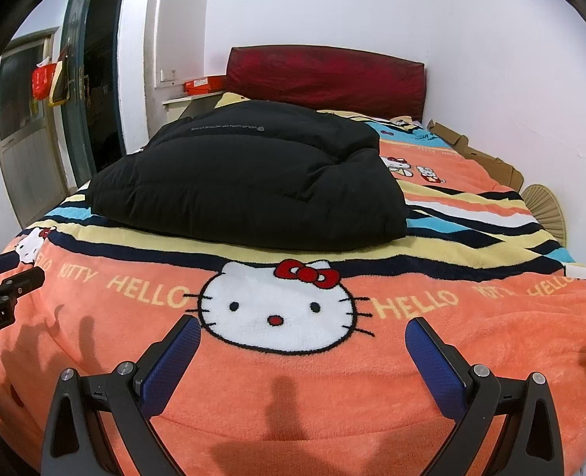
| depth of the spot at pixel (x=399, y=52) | 1.28 meters |
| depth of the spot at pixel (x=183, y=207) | 0.29 meters |
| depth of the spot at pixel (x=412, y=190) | 0.53 meters |
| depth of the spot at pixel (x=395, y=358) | 0.16 meters |
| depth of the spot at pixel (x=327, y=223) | 0.28 meters |
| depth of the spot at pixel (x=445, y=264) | 0.28 meters |
